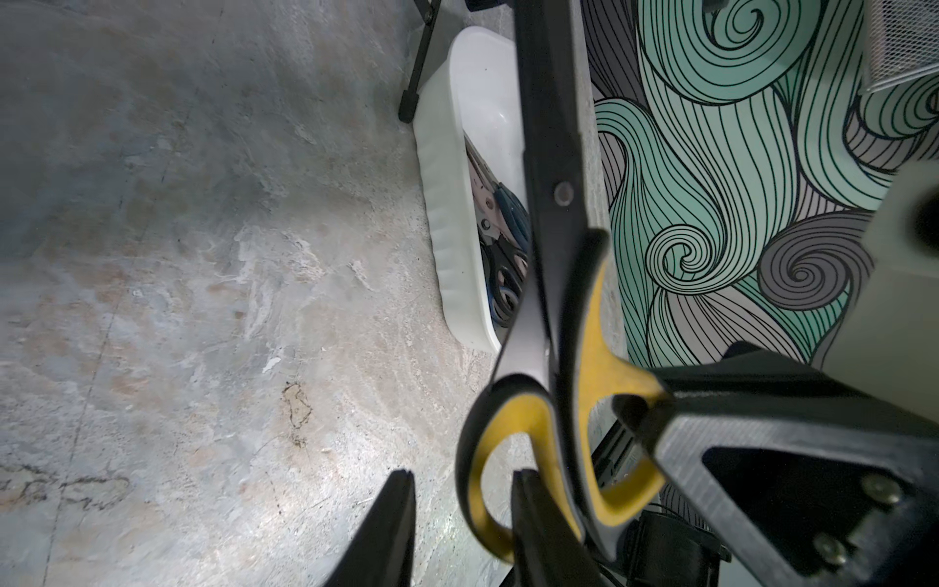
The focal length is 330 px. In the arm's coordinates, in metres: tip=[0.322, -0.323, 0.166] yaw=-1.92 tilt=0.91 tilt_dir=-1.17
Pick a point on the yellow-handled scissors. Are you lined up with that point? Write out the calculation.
Yellow-handled scissors: at (559, 370)
Where the gripper would land if lowered vertically: (463, 485)
Offset right in the image ≈ 0.018 m
Offset up in the image ≈ 0.031 m
Image right, in the arm's axes = (cos(yaw), sin(yaw)) = (cos(-1.92), sin(-1.92)) = (-0.342, -0.940)
Image up, in the arm's axes = (-sin(yaw), cos(yaw)) = (0.940, -0.342)
Move = offset right * image right + offset up * image up = 0.018 * (-0.342, -0.940) + 0.031 * (0.940, -0.342) = (0.023, -0.028) m
Target = tip + move = (0.322, -0.323) + (0.023, -0.028) = (0.345, -0.351) m
Length of the move = sqrt(0.023^2 + (-0.028)^2) = 0.036 m
Lined up (within 0.02 m)? 0.036 >= 0.02, so no
